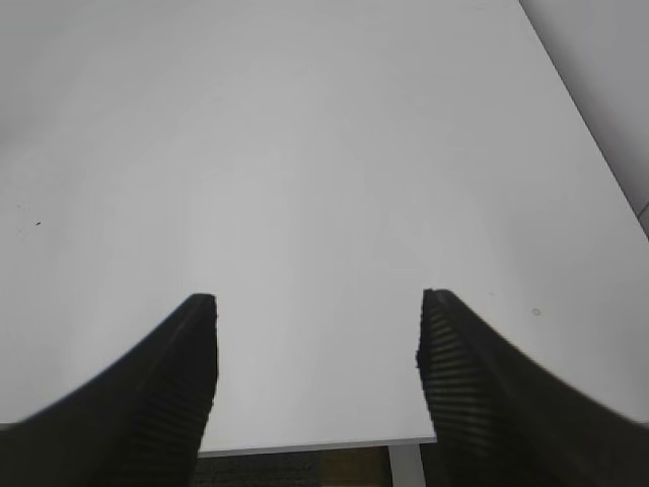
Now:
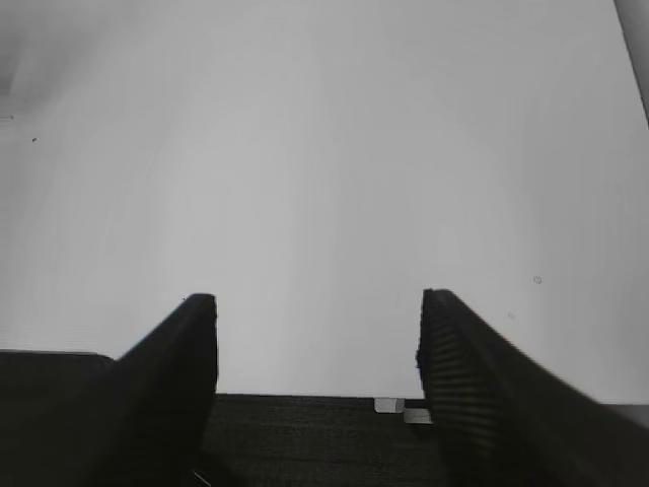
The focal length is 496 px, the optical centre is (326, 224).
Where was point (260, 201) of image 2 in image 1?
[253, 256]
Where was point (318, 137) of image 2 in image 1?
[305, 197]
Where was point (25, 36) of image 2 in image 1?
[33, 134]
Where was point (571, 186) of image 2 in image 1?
[548, 220]
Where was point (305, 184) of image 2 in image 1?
[296, 237]
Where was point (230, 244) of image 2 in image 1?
[226, 297]
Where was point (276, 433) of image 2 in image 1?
out of view
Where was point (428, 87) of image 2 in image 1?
[402, 149]
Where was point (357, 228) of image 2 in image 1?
[349, 273]
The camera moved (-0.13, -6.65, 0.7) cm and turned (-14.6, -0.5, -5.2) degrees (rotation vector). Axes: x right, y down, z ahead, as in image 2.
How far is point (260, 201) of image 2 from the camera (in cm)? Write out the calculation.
Match in image 1: (253, 256)
Lens distortion: small
Corrected for the turn = (253, 256) rotated by (14.6, 0.5, 5.2) degrees = (259, 122)
Disparity in y = 122 - 201 = -79 px
Pixels from centre = 122 - 224 = -102 px
Depth = (focal length * move down - pixels from centre * move ahead) / disparity = (496 * (-6.65) - (-102) * 0.7) / (-79) = (-3298.4 - (-71.4)) / (-79) = -3227 / (-79) = 40.8 cm
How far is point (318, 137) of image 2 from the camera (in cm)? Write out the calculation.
Match in image 1: (305, 197)
Lens distortion: small
Corrected for the turn = (305, 197) rotated by (14.6, 0.5, 5.2) degrees = (317, 64)
Disparity in y = 64 - 137 = -73 px
Pixels from centre = 64 - 224 = -160 px
Depth = (focal length * move down - pixels from centre * move ahead) / disparity = (496 * (-6.65) - (-160) * 0.7) / (-73) = (-3298.4 - (-112)) / (-73) = -3186.4 / (-73) = 43.6 cm
